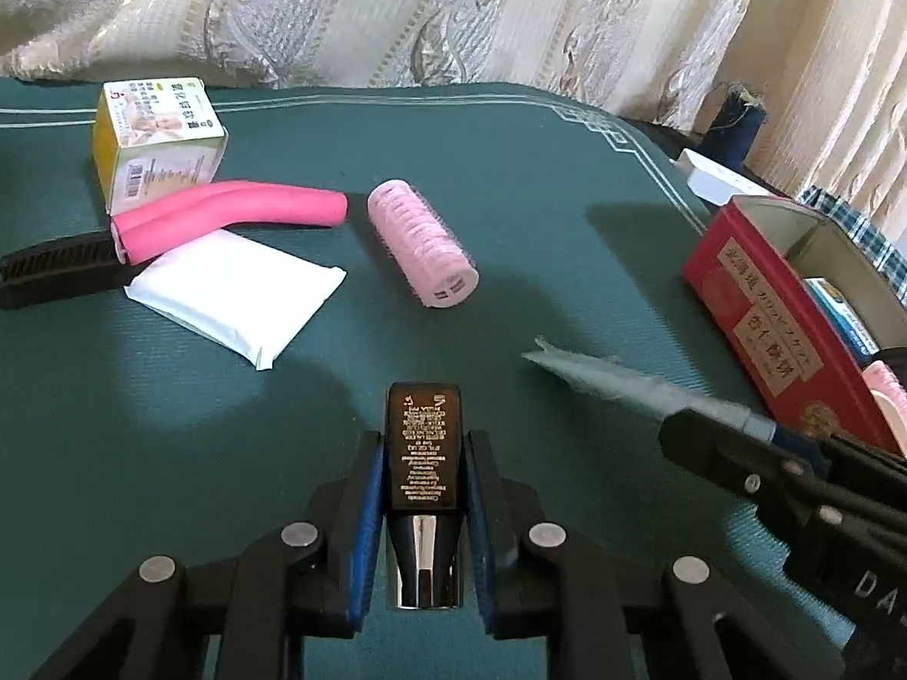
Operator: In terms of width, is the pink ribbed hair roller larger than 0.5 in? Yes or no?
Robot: yes
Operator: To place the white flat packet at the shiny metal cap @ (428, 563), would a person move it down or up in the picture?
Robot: down
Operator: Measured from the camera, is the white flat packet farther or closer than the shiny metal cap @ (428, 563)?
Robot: farther
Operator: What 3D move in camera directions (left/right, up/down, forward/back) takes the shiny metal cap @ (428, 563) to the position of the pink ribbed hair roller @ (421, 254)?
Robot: left: 0.1 in, up: 3.4 in, forward: 4.2 in
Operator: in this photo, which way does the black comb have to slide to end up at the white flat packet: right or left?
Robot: right
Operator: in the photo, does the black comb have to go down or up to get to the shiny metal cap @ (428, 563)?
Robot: down
